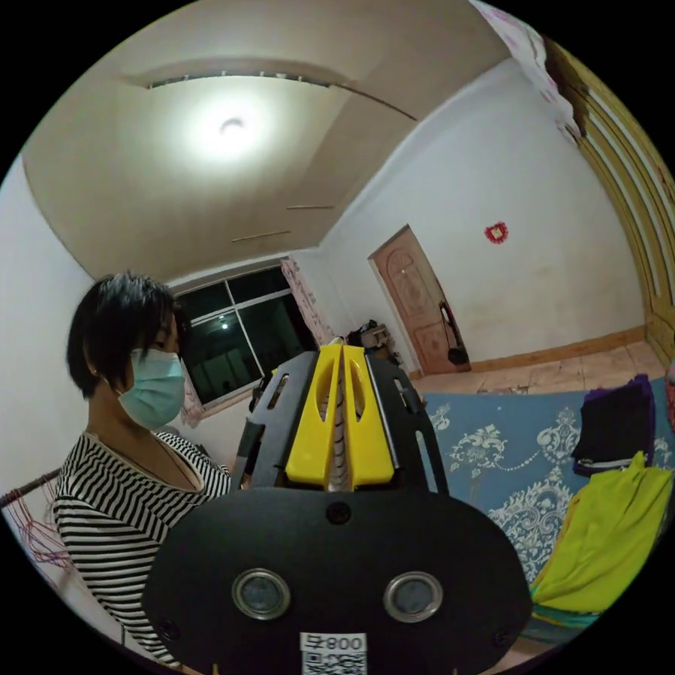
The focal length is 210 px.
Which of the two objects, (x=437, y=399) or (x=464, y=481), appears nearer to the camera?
(x=464, y=481)

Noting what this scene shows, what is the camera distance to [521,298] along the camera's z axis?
92.60 inches

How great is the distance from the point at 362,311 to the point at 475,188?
3630 millimetres

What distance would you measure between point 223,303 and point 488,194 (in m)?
5.544

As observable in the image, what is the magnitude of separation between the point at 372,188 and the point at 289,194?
1731mm

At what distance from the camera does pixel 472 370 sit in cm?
332.6

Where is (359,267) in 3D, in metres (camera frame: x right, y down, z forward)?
(0.508, -1.647, 4.794)

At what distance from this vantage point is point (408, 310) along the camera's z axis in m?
4.279

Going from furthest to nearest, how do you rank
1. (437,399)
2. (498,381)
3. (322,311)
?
(322,311), (498,381), (437,399)

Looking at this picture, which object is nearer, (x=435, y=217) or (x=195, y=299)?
(x=435, y=217)

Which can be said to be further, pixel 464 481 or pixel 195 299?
pixel 195 299

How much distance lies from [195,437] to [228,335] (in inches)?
92.07

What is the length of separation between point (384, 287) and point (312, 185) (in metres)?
2.559

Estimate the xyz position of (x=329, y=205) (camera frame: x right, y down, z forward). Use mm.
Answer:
(-159, -2742, 3899)

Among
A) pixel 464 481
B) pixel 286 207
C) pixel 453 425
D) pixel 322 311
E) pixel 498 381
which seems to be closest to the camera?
pixel 464 481

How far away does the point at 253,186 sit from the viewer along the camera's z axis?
2.581m

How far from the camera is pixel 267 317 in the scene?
4.934 metres

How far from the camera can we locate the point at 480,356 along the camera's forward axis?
124.54 inches

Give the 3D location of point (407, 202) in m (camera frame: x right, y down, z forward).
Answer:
(1.257, -2.475, 3.281)

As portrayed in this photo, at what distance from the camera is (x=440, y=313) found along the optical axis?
3.660 m

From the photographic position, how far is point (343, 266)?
5.180 m

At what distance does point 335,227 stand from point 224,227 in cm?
275.7

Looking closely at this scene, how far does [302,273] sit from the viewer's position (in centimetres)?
518.0
